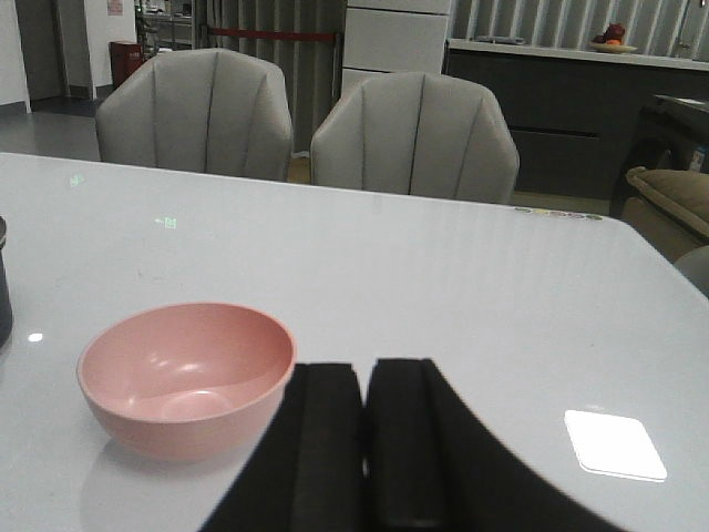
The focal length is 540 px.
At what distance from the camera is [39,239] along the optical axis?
653 mm

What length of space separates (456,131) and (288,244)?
2.503 ft

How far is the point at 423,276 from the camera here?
0.63m

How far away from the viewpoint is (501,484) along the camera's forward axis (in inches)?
2.97

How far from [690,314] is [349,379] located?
0.61 meters

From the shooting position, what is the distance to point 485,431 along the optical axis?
0.09m

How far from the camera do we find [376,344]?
491mm

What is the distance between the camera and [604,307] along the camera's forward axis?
1.941 feet

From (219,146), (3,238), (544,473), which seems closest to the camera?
(544,473)

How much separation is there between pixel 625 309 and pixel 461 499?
58.4 cm

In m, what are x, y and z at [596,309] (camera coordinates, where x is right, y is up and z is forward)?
(0.255, -0.059, 0.585)

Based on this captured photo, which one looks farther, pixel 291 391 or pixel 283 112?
pixel 283 112

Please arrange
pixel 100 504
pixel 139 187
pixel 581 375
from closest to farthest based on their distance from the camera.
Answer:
pixel 100 504
pixel 581 375
pixel 139 187

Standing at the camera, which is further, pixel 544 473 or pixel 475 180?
pixel 475 180

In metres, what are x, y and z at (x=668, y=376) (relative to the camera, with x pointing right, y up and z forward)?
(0.273, -0.107, 0.483)

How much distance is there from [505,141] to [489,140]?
1.67 inches

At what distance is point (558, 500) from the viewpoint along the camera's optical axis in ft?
0.24

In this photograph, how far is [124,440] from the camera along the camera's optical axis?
0.32 metres

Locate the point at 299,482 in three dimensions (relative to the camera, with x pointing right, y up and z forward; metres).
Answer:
(-0.009, -0.033, 0.080)

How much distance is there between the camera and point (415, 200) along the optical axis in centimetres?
91.4

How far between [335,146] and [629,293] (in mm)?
803

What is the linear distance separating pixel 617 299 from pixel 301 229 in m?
0.40

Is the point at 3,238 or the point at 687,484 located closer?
the point at 687,484
